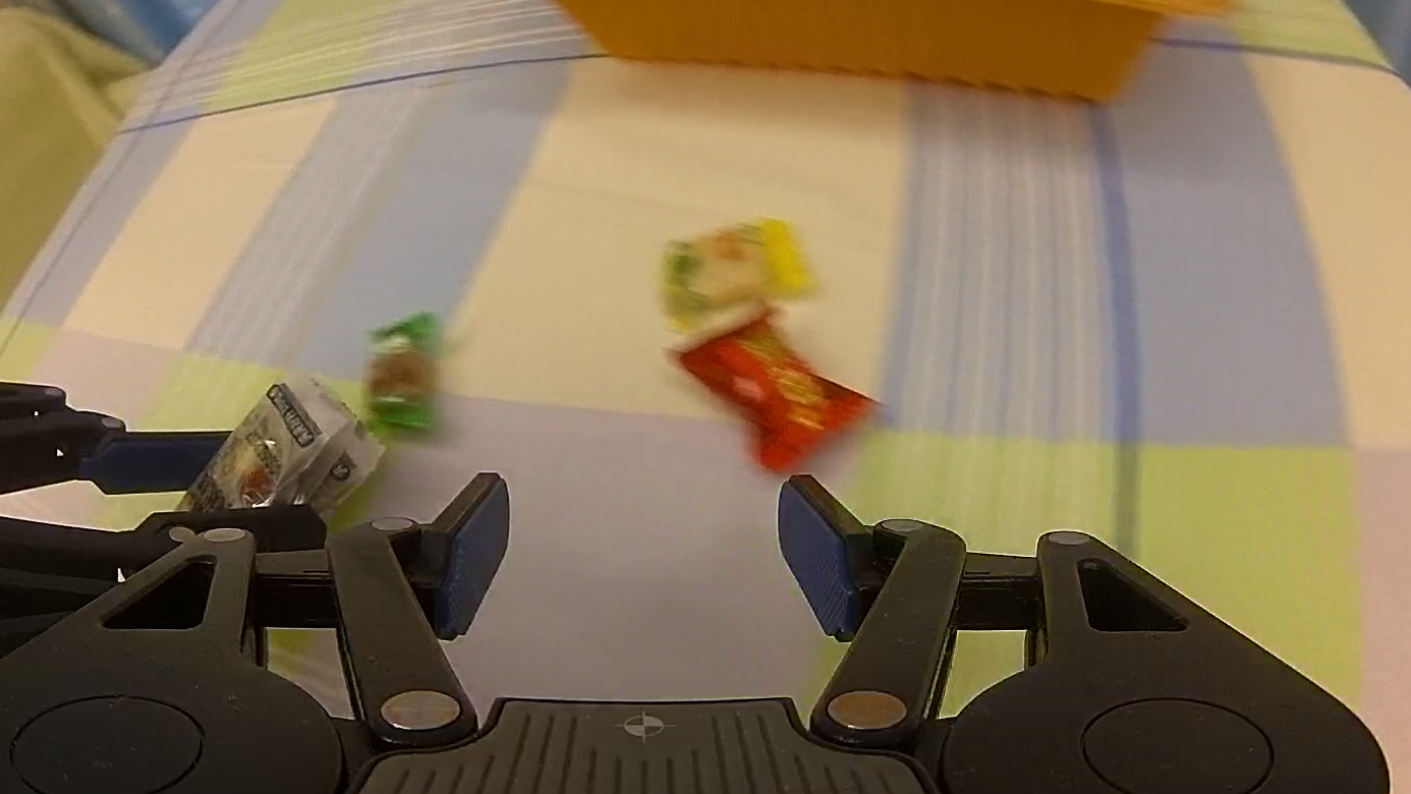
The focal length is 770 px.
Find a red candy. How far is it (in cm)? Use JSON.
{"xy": [794, 410], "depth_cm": 19.4}
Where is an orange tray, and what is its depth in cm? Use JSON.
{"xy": [958, 10], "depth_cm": 21.8}
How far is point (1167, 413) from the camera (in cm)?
17.0
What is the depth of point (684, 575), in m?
0.190
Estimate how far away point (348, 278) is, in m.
0.300
